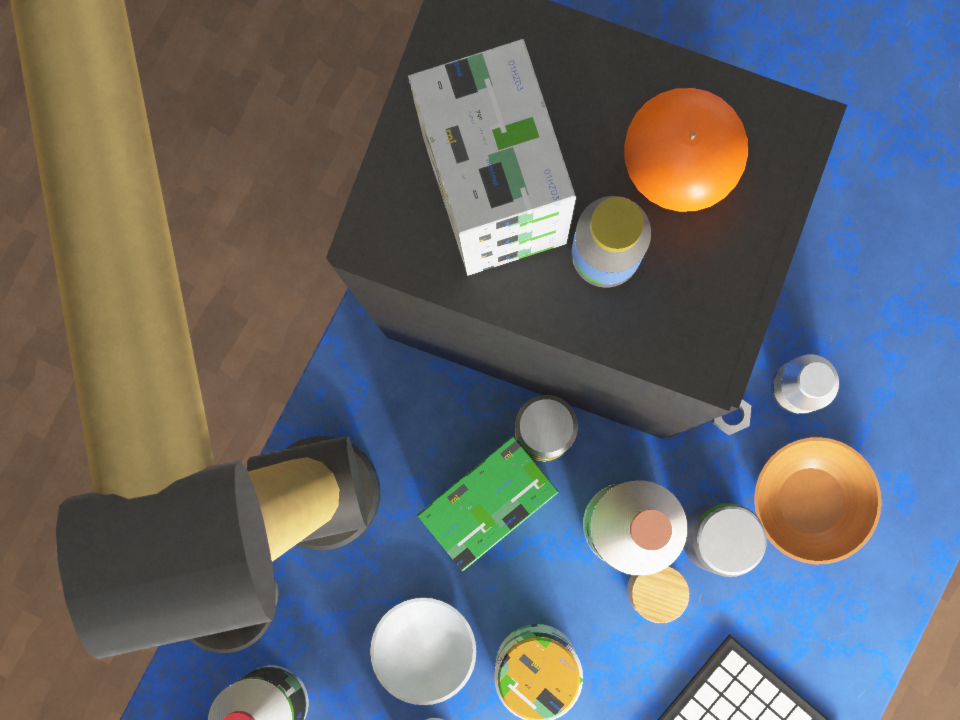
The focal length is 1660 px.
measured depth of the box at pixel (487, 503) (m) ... 1.35
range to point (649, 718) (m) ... 1.50
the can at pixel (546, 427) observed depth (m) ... 1.39
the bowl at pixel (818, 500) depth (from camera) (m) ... 1.51
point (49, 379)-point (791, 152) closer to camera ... point (791, 152)
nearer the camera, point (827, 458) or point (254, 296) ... point (827, 458)
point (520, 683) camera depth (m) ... 1.39
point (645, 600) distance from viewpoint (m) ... 1.45
